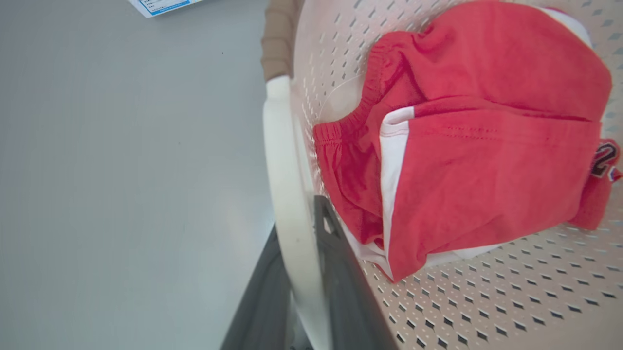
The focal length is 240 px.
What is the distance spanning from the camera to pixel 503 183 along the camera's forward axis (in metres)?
0.146

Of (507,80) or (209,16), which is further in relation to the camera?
(209,16)

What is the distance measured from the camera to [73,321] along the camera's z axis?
1.296 ft

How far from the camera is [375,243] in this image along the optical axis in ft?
0.619

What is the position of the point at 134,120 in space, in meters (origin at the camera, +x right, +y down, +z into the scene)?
(-0.303, -0.083, 0.404)

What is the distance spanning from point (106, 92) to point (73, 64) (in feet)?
0.278

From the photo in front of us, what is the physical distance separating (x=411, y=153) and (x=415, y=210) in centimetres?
3.9

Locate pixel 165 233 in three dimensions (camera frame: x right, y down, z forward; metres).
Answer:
(-0.246, 0.111, 0.401)

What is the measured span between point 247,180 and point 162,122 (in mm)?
176

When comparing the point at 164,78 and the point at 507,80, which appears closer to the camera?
the point at 507,80

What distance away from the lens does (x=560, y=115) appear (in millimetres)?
149

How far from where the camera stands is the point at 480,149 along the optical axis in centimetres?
14.5

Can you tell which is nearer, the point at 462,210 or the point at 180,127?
the point at 462,210

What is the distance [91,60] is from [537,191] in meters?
0.629

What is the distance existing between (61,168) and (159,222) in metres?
0.208

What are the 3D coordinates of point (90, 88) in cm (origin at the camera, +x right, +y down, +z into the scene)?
(-38.8, -14.1, 40.4)

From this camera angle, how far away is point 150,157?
1.320ft

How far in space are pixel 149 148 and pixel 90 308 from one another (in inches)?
12.01

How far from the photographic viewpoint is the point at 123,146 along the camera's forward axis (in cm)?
40.3

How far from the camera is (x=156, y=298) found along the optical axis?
400 mm

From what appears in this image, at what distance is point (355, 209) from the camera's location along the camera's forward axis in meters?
0.188
